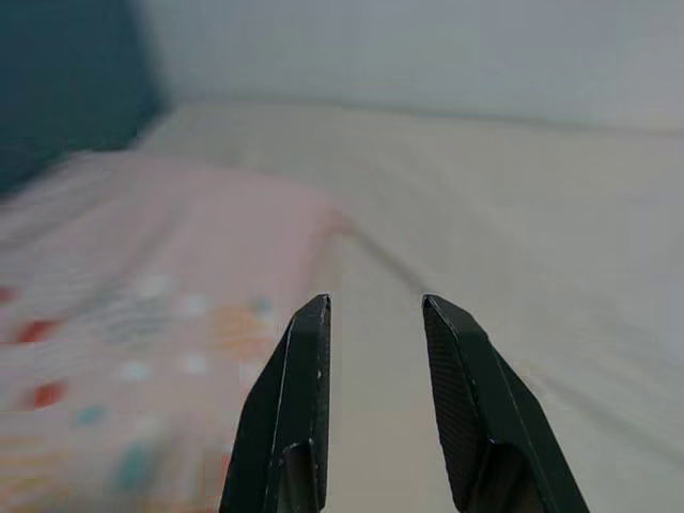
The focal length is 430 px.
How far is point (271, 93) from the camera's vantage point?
86.0cm

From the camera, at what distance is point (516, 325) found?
50.3 centimetres

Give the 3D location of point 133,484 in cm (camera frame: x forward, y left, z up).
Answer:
(26.1, 12.8, -14.2)

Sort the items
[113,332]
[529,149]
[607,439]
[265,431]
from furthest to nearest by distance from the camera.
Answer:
1. [529,149]
2. [607,439]
3. [113,332]
4. [265,431]

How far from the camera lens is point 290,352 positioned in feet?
0.27

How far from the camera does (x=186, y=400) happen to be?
308 mm

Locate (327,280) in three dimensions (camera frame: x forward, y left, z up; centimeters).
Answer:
(54.8, 2.0, -3.8)

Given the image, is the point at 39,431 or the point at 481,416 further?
the point at 39,431

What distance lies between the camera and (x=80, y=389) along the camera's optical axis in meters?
0.29

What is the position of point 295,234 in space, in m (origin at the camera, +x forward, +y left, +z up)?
(0.502, 0.056, 0.019)

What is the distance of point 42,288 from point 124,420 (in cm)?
14.8

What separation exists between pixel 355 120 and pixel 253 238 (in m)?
0.46

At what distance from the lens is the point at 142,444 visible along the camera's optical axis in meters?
0.28

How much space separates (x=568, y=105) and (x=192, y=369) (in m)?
0.85

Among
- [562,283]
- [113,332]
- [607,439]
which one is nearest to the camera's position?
[113,332]

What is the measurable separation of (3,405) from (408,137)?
2.301ft

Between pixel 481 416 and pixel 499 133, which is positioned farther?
pixel 499 133

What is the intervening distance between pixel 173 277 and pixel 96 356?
0.307ft

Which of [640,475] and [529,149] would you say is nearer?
[640,475]

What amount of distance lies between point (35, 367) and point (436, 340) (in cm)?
30.9

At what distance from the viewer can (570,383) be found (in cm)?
45.0

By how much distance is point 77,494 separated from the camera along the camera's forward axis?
249mm

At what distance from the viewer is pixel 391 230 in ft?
2.02
